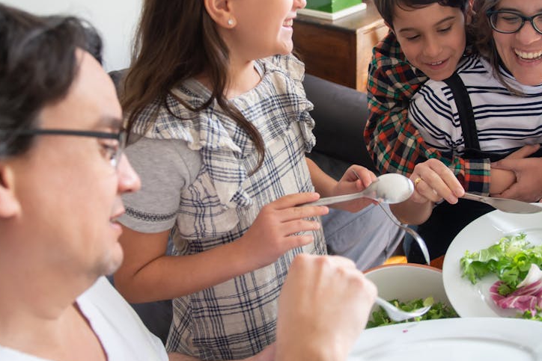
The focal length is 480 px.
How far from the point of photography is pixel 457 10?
1246 millimetres

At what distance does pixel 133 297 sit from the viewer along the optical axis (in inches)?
41.2

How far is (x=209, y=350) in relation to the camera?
3.96 feet

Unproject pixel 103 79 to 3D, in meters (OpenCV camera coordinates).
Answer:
(-0.22, -0.14, 0.64)

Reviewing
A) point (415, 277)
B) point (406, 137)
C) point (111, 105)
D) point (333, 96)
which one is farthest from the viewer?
point (333, 96)

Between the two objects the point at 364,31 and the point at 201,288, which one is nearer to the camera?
the point at 201,288

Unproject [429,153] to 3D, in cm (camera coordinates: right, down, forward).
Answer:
(44, -8, 133)

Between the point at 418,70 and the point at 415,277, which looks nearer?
the point at 415,277

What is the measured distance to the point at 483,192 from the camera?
1.26 meters

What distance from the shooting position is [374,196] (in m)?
1.11

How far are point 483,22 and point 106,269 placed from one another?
1.08 metres

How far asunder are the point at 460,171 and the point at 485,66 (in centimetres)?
30

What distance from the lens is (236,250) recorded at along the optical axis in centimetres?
98

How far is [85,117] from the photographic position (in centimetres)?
59

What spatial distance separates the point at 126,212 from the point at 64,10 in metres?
1.58

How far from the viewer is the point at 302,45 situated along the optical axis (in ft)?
9.62

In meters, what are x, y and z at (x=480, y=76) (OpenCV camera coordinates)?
(0.56, -0.28, 1.27)

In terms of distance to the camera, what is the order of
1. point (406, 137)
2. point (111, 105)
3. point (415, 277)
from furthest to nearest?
1. point (406, 137)
2. point (415, 277)
3. point (111, 105)

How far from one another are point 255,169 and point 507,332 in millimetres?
570

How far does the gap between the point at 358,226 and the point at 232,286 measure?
1.01m

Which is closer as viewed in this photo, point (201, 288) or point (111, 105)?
point (111, 105)

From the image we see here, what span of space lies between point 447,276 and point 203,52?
0.65 metres

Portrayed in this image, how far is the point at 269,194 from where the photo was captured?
1101 millimetres
